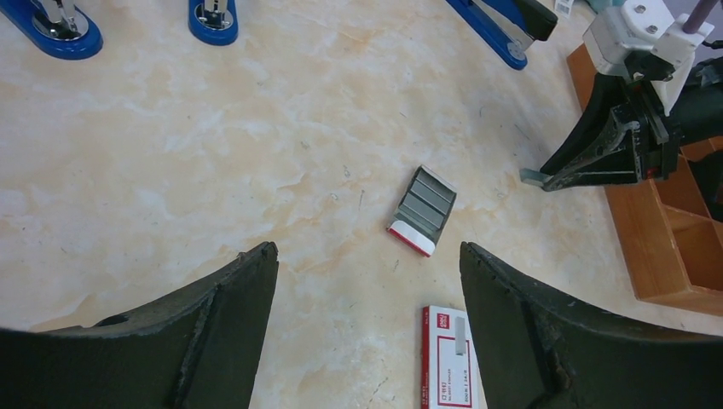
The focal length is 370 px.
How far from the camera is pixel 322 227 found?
263mm

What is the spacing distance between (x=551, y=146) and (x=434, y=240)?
0.229 m

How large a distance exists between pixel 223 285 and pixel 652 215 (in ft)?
1.399

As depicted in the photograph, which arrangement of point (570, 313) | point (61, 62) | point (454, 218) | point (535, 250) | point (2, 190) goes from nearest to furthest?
point (570, 313), point (2, 190), point (61, 62), point (454, 218), point (535, 250)

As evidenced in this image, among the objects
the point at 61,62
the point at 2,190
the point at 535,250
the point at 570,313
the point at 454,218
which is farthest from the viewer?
the point at 535,250

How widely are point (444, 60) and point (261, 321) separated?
0.362 metres

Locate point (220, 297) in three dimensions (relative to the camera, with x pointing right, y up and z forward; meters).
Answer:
(-0.037, -0.023, 0.092)

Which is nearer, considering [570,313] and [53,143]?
[570,313]

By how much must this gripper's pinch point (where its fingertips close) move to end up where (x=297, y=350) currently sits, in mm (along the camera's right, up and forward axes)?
(-43, -69, 73)

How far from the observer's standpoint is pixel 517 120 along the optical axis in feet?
1.351

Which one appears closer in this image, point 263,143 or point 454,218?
point 263,143

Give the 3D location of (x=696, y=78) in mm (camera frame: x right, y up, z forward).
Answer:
(245, 94, 271)

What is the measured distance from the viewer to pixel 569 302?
88mm

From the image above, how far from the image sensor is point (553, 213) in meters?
0.372

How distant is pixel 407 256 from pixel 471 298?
149 mm

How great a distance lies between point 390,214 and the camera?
0.291m

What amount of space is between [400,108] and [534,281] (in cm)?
26.5

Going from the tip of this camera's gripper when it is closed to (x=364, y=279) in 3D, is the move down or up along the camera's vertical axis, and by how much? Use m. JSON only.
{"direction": "down", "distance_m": 0.034}

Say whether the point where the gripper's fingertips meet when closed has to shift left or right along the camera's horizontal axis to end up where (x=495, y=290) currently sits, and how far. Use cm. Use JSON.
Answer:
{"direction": "right", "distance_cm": 3.8}

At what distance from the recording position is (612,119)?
0.281 metres

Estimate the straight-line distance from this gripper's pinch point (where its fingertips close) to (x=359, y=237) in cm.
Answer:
12.2

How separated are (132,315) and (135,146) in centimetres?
19.3

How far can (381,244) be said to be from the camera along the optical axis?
27.6 centimetres

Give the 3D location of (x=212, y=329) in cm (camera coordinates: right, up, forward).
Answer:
(-3.7, -3.0, 8.7)

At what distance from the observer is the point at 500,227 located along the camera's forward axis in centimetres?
33.3

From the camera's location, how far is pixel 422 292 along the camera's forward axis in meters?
0.273

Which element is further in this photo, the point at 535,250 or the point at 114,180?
the point at 535,250
